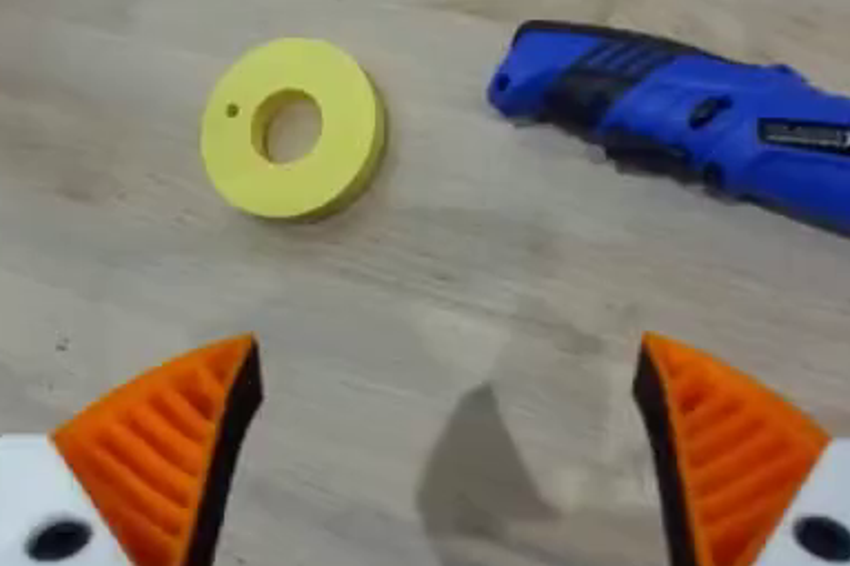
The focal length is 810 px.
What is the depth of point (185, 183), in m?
0.411
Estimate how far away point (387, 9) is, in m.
0.397
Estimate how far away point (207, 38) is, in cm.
42.0
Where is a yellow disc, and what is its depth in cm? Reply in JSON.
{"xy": [289, 69], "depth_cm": 38.8}
